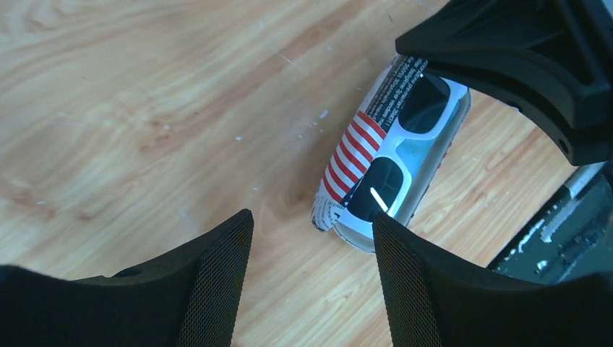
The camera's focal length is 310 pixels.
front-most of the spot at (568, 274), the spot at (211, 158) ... The spot at (211, 158).
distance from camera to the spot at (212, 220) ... 23.1 centimetres.
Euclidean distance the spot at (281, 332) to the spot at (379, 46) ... 25.0 centimetres.
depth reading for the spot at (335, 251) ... 25.8 centimetres.
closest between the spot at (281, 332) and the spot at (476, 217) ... The spot at (281, 332).
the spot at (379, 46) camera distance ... 26.7 centimetres.
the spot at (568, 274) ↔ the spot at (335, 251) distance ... 26.4 centimetres.
